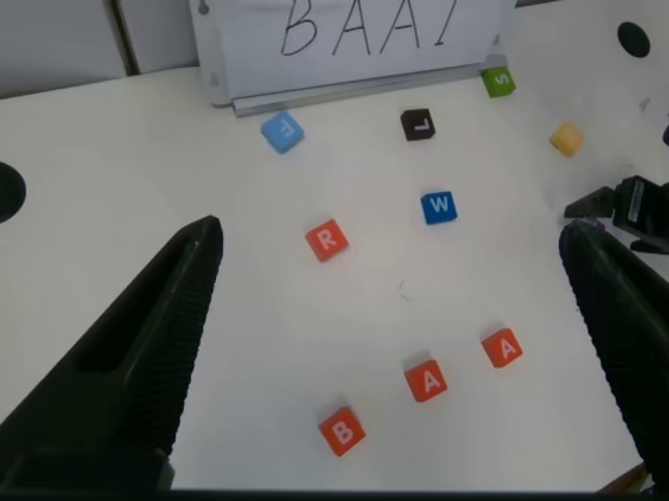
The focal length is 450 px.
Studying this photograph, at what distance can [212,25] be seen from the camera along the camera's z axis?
0.378 m

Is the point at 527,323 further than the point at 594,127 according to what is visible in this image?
No

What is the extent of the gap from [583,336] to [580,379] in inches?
1.85

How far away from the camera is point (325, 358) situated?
41.2 cm

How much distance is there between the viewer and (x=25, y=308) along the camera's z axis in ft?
1.203

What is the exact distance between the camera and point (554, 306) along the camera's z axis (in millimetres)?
483

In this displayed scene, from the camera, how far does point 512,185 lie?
0.507 metres

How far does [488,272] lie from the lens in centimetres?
47.3

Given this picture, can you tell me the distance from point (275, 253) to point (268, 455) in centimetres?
17.5

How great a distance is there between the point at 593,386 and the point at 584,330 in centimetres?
5.9

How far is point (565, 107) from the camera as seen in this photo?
0.556m

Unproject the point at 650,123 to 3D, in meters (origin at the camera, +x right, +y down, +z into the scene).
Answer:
(0.430, -0.173, 0.589)

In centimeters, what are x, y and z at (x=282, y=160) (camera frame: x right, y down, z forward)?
(-5.1, -8.9, 44.8)

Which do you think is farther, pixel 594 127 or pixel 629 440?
pixel 594 127

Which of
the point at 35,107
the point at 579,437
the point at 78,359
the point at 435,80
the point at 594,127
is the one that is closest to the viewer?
the point at 78,359

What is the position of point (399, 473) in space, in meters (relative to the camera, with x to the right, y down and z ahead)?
(0.059, 0.201, 0.401)

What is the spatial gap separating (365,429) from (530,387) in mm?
180

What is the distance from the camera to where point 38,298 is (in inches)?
14.59

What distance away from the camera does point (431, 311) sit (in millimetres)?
447

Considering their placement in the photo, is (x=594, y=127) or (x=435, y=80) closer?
(x=435, y=80)

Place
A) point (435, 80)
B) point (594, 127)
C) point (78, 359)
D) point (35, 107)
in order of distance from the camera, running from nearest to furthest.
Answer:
1. point (78, 359)
2. point (35, 107)
3. point (435, 80)
4. point (594, 127)

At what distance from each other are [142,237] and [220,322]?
0.332ft

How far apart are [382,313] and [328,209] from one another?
4.55 inches
